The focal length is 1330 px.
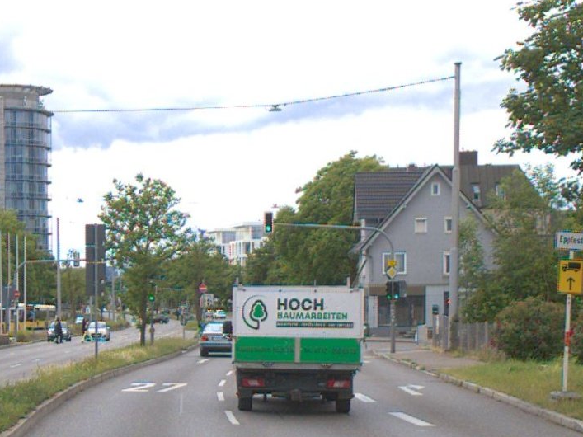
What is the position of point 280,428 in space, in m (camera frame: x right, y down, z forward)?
(-0.16, 2.97, 19.74)

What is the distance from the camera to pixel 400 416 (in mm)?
22303

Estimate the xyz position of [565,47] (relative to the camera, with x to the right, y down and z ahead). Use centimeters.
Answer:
(465, -276, 2364)

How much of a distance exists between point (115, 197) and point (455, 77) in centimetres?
1506

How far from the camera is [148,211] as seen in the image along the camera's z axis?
186 feet

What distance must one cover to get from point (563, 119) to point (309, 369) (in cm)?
700

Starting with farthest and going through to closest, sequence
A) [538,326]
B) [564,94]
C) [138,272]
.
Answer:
[138,272] > [538,326] > [564,94]

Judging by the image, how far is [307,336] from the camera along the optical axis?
21933mm

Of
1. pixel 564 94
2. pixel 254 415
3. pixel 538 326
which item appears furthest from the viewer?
pixel 538 326

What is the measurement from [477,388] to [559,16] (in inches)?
357

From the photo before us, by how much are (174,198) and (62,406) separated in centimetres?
3458

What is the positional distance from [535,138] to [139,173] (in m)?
34.4

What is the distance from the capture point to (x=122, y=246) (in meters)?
56.6

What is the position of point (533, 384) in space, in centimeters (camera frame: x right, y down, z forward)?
(504, 334, 2847)

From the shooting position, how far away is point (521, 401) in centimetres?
2512

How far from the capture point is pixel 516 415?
22643mm

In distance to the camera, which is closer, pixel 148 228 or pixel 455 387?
pixel 455 387

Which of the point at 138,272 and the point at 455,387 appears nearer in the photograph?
the point at 455,387

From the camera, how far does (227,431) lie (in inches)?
739

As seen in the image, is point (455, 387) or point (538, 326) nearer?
point (455, 387)

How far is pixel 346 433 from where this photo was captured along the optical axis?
18834 millimetres

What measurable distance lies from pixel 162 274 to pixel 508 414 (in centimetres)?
4119

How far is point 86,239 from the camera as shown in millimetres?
38729
